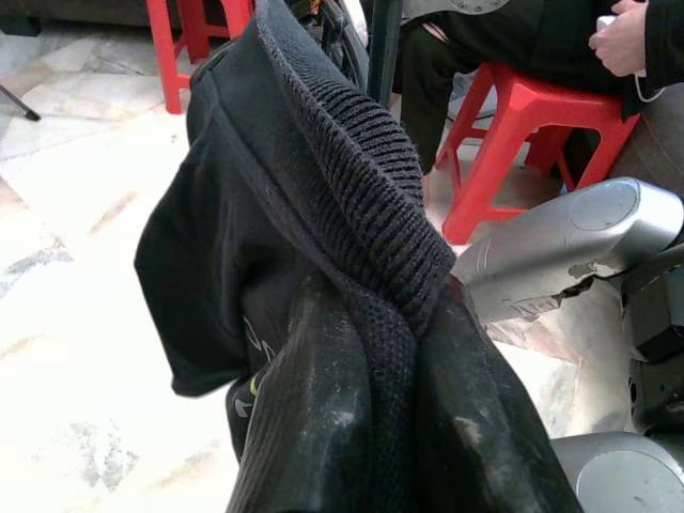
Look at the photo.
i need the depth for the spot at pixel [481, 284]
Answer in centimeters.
roughly 46.0 centimeters
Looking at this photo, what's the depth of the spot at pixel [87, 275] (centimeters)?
roughly 104.1 centimeters
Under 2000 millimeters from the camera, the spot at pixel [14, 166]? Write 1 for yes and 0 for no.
1
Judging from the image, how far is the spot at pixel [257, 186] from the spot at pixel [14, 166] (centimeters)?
roughly 149.0 centimeters
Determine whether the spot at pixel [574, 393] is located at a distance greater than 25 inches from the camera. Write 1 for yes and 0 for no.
1
